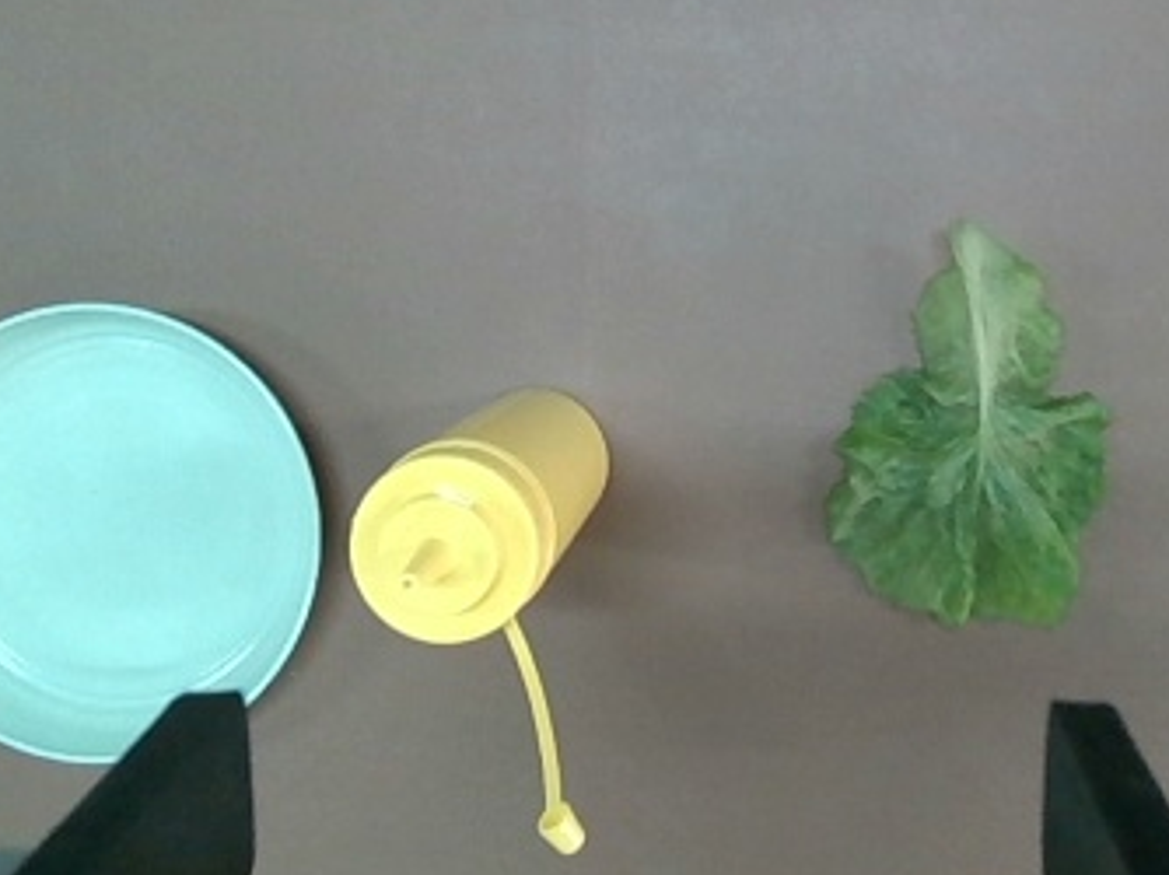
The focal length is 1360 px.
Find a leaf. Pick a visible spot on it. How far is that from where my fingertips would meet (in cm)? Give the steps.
Where the fingertips would meet: pixel (661, 737), depth ≈ 16.4 cm
Leaf: pixel (964, 502), depth ≈ 57.7 cm
Forward = object depth - fingertip depth = 57.7 - 16.4 = 41.3 cm
Right of the fingertips ≈ 10.2 cm
Down from the fingertips ≈ 5.0 cm
Distance = sqrt(forward^2 + right^2 + down^2) = sqrt(41.3^2 + 10.2^2 + 5.0^2) = 42.8 cm
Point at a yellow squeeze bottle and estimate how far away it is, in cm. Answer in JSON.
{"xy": [467, 526], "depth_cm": 42.4}
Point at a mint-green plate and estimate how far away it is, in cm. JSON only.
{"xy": [92, 533], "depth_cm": 59.5}
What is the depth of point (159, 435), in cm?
59.3
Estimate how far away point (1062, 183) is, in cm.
58.9
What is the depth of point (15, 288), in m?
0.602
